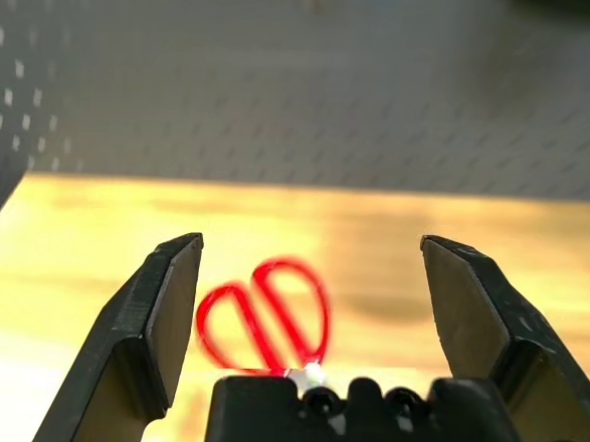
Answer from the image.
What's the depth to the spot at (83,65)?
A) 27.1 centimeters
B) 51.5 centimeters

A) 27.1 centimeters

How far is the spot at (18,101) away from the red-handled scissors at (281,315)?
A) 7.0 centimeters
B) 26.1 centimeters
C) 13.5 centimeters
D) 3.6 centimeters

B) 26.1 centimeters

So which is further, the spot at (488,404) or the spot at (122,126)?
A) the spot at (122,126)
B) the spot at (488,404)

A) the spot at (122,126)

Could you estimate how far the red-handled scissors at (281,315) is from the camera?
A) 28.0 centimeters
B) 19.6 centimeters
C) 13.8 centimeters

A) 28.0 centimeters

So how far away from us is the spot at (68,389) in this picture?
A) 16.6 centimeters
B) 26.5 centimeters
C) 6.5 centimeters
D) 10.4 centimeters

C) 6.5 centimeters

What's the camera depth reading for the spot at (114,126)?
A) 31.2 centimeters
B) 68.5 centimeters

A) 31.2 centimeters

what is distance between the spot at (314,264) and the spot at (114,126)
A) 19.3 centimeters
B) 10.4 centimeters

A) 19.3 centimeters

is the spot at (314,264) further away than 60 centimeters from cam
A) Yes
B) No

B) No

